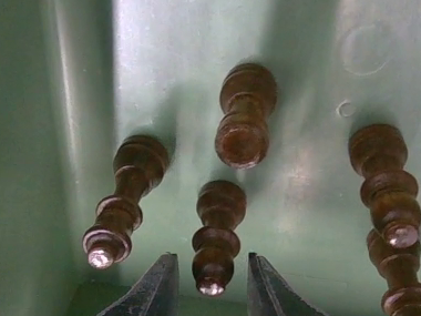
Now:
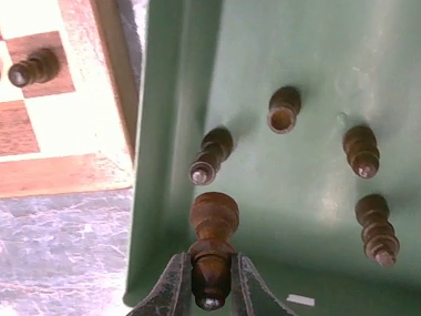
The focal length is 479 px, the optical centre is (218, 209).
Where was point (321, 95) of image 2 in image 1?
[311, 78]
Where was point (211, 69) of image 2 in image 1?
[110, 37]
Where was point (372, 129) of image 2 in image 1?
[399, 126]
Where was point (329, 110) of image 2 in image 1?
[325, 99]
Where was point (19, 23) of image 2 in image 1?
out of view
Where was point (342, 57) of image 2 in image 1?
[350, 5]
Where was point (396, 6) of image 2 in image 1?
out of view
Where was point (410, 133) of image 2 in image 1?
out of view
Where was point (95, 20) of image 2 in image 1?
out of view
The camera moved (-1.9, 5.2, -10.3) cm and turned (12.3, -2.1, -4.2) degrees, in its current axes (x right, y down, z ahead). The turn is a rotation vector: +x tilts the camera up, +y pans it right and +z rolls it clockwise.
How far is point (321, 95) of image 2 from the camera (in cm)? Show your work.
Same point in image 1: (311, 78)
Lens distortion: small
Corrected for the turn = (311, 78) rotated by (-12.3, 2.1, 4.2) degrees = (331, 191)
Shift in y = 191 - 95 = 96 px
Pixels from centre = 191 - 209 = -18 px
Depth = (focal length * move down - pixels from centre * move ahead) / shift = (479 * 5.2 - (-18) * (-10.3)) / 96 = (2490.8 - 185.4) / 96 = 2305.4 / 96 = 24.0 cm
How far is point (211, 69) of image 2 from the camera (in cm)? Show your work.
Same point in image 1: (110, 37)
Lens distortion: small
Corrected for the turn = (110, 37) rotated by (-12.3, 2.1, 4.2) degrees = (142, 141)
Shift in y = 141 - 69 = 72 px
Pixels from centre = 141 - 209 = -68 px
Depth = (focal length * move down - pixels from centre * move ahead) / shift = (479 * 5.2 - (-68) * (-10.3)) / 72 = (2490.8 - 700.4) / 72 = 1790.4 / 72 = 24.9 cm
